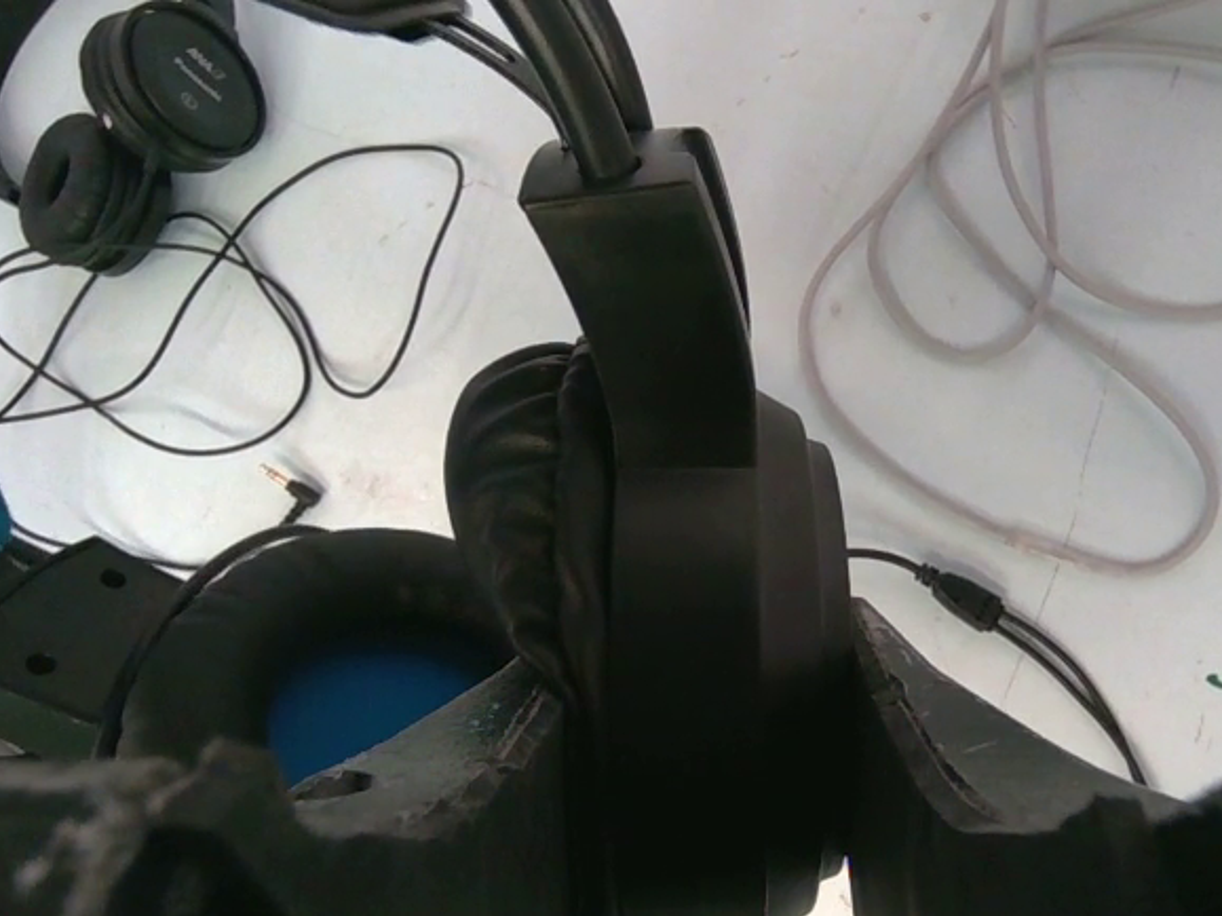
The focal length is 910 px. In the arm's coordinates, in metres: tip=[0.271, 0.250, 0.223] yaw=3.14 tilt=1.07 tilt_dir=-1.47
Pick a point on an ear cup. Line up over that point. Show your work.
Ear cup: pixel (93, 205)
Going straight down, the gripper lands at: (720, 616)
Offset right in the image ≈ -0.310 m
Offset up in the image ≈ 0.195 m
Image right, in the arm's axes = (cos(yaw), sin(yaw)) = (cos(3.14), sin(3.14)) = (-1.000, 0.002)
Image up, in the arm's axes = (-sin(yaw), cos(yaw)) = (-0.002, -1.000)
Move = offset right × image right + offset up × image up = -0.310 × (-1.000, 0.002) + 0.195 × (-0.002, -1.000) = (0.310, -0.196) m
Target = tip + move = (0.271, 0.250) + (0.310, -0.196) = (0.581, 0.054) m
Length of the move = √(0.310² + (-0.196)²) = 0.367 m
Lined up before moving (within 0.02 m)? 0.367 ≥ 0.02, so no
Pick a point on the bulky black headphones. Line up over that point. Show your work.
Bulky black headphones: pixel (174, 89)
Going straight down, the gripper lands at: (720, 616)
Offset right in the image ≈ -0.270 m
Offset up in the image ≈ 0.242 m
Image right, in the arm's axes = (cos(yaw), sin(yaw)) = (cos(3.14), sin(3.14)) = (-1.000, 0.002)
Image up, in the arm's axes = (-sin(yaw), cos(yaw)) = (-0.002, -1.000)
Move = offset right × image right + offset up × image up = -0.270 × (-1.000, 0.002) + 0.242 × (-0.002, -1.000) = (0.270, -0.243) m
Target = tip + move = (0.271, 0.250) + (0.270, -0.243) = (0.541, 0.007) m
Length of the move = √(0.270² + (-0.243)²) = 0.363 m
Lined up before moving (within 0.02 m)? 0.363 ≥ 0.02, so no
